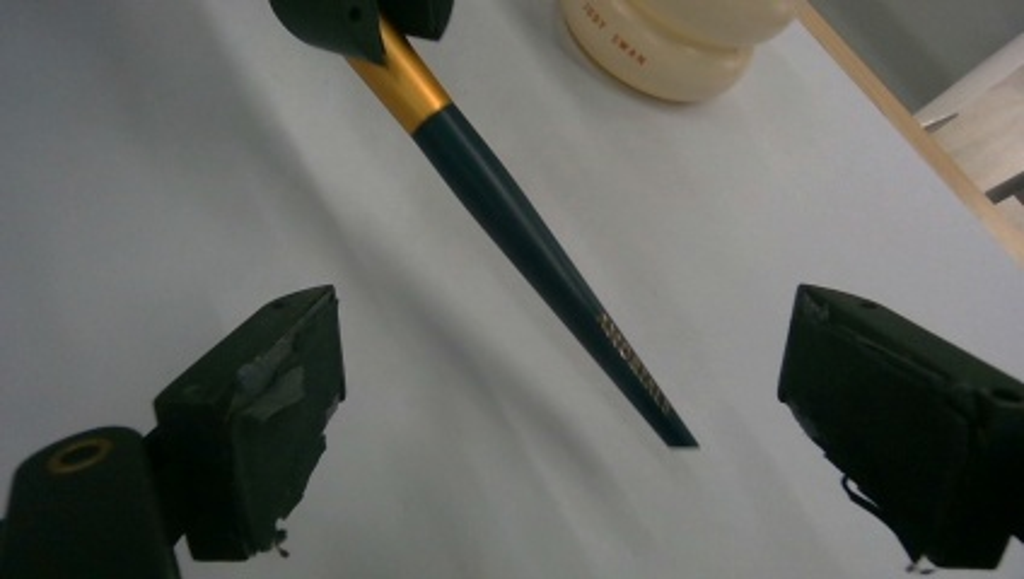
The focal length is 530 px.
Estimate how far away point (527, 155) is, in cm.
20.6
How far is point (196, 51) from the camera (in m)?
0.172
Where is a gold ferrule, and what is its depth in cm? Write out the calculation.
Pixel: (399, 78)
Endpoints: (378, 93), (418, 59)
Span in the image = sqrt((418 - 378)^2 + (93 - 59)^2) = 52 px
Actual span: about 1.1 cm
Depth = focal length * actual span / span in the image = 530 * 1.1 / 52 = 11.2 cm
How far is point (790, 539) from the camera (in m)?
0.168
